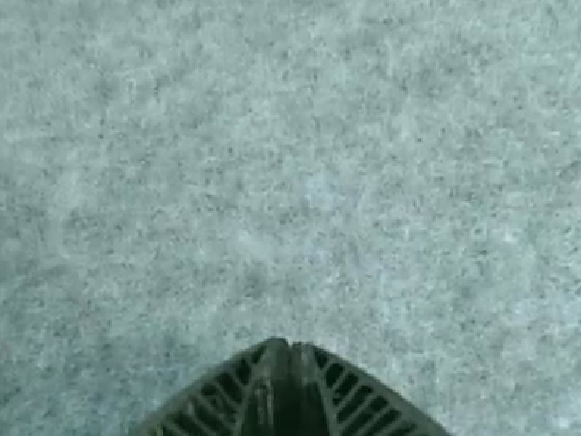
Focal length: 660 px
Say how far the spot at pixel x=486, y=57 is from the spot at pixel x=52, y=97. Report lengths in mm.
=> ~135 mm.
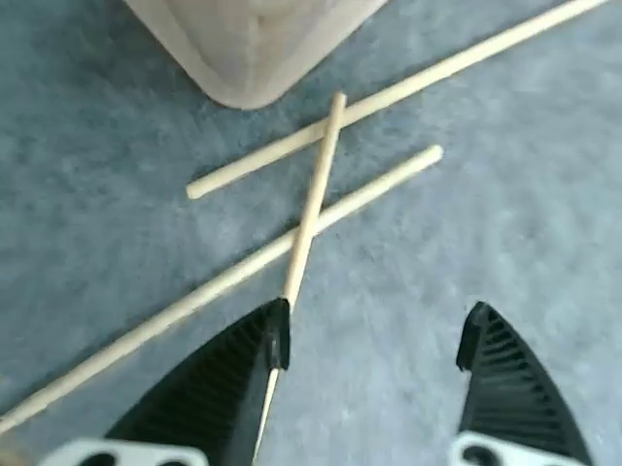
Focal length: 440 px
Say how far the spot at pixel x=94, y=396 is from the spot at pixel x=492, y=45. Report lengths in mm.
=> ~205 mm.
